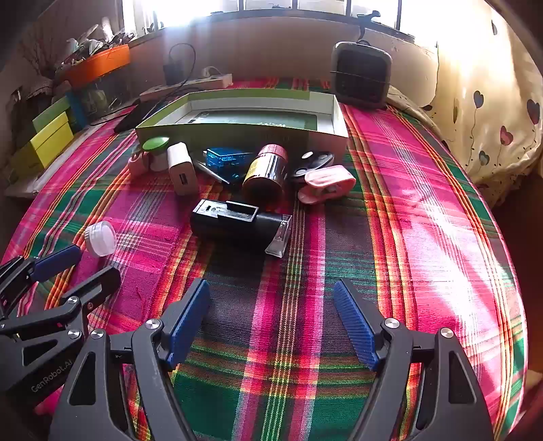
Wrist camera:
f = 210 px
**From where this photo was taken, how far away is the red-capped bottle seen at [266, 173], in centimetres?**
That's 13.9cm.

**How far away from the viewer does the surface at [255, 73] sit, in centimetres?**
Roughly 46.1cm from the viewpoint.

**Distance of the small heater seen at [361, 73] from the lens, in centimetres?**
Its depth is about 27.9cm.

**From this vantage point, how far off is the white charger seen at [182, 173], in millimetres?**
Looks like 156mm.

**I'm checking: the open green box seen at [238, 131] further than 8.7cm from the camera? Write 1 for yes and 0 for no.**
1

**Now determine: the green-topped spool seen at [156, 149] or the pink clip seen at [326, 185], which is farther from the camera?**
The green-topped spool, it's more distant.

